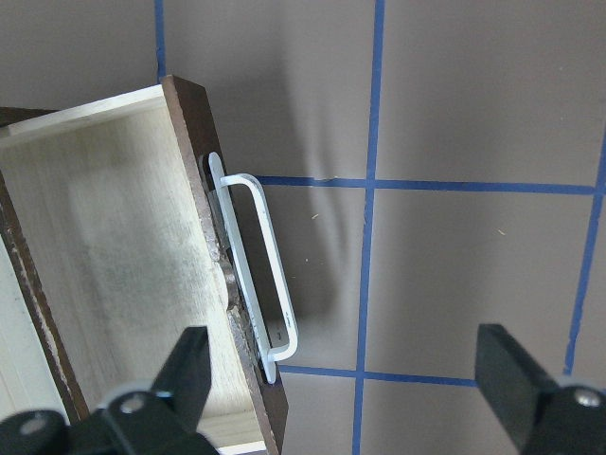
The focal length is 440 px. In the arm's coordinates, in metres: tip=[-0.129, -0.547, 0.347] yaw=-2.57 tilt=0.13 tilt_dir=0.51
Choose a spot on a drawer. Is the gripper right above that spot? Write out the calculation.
Drawer: at (112, 236)
Spot straight below the gripper: (367, 200)
Gap right in the image ≈ -0.233 m
Gap up in the image ≈ -0.019 m
Image right, in the arm's axes = (cos(yaw), sin(yaw)) = (cos(-2.57), sin(-2.57)) = (-0.841, -0.541)
Image up, in the arm's axes = (-sin(yaw), cos(yaw)) = (0.541, -0.841)
Move = gap right × image right + gap up × image up = -0.233 × (-0.841, -0.541) + (-0.019) × (0.541, -0.841) = (0.186, 0.142) m
New position = tip + move = (-0.129, -0.547) + (0.186, 0.142) = (0.057, -0.405) m
Distance to move = √(0.186² + 0.142²) = 0.234 m
Lined up (within 0.02 m)? 0.234 ≥ 0.02, so no
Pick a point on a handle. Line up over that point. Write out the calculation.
Handle: at (270, 354)
Spot straight below the gripper: (367, 200)
Gap right in the image ≈ -0.078 m
Gap up in the image ≈ -0.116 m
Image right, in the arm's axes = (cos(yaw), sin(yaw)) = (cos(-2.57), sin(-2.57)) = (-0.841, -0.541)
Image up, in the arm's axes = (-sin(yaw), cos(yaw)) = (0.541, -0.841)
Move = gap right × image right + gap up × image up = -0.078 × (-0.841, -0.541) + (-0.116) × (0.541, -0.841) = (0.003, 0.140) m
New position = tip + move = (-0.129, -0.547) + (0.003, 0.140) = (-0.126, -0.407) m
Distance to move = √(0.003² + 0.140²) = 0.140 m
Lined up before the move (within 0.02 m)? 0.140 ≥ 0.02, so no
